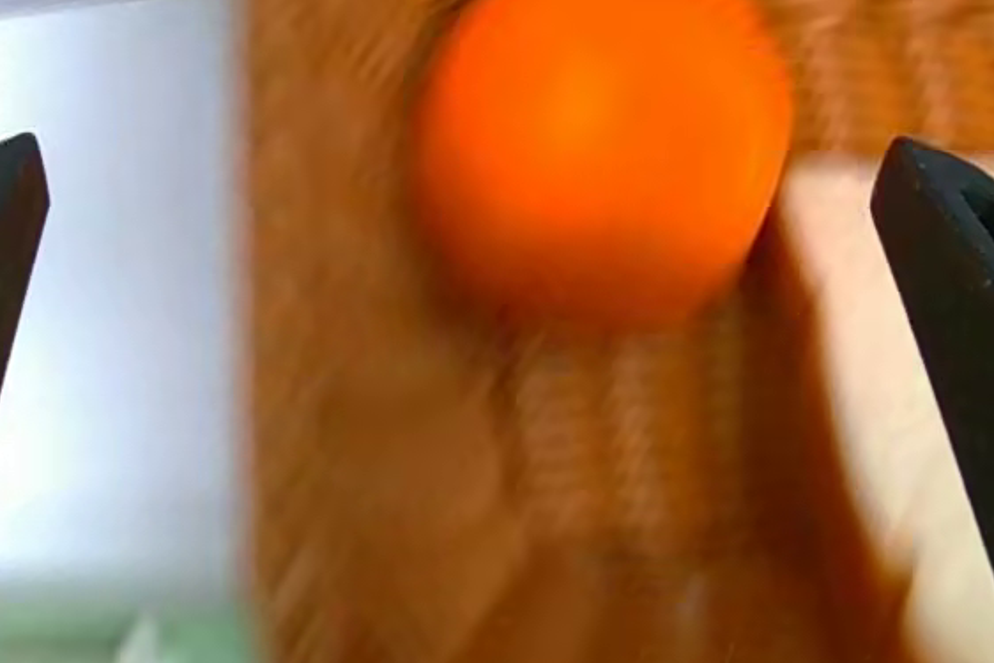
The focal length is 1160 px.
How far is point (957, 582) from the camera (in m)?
0.17
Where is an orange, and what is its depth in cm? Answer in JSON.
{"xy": [604, 131], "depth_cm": 20.7}
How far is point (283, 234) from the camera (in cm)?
21.3
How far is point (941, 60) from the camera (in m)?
0.27
